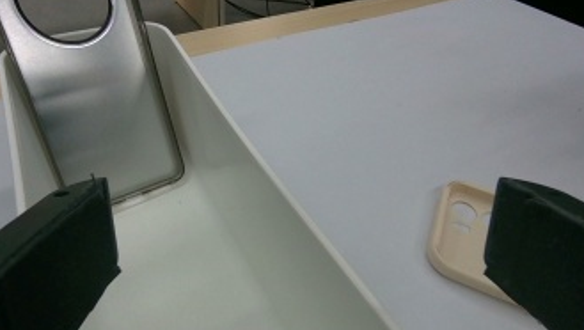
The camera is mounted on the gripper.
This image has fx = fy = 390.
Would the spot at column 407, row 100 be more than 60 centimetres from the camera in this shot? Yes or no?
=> no
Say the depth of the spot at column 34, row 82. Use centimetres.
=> 21.2 centimetres
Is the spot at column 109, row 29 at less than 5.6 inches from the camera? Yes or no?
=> no
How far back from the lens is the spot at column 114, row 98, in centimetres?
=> 24.0 centimetres
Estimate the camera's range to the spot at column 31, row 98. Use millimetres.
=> 213 millimetres
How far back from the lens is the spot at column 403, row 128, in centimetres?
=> 34.9 centimetres
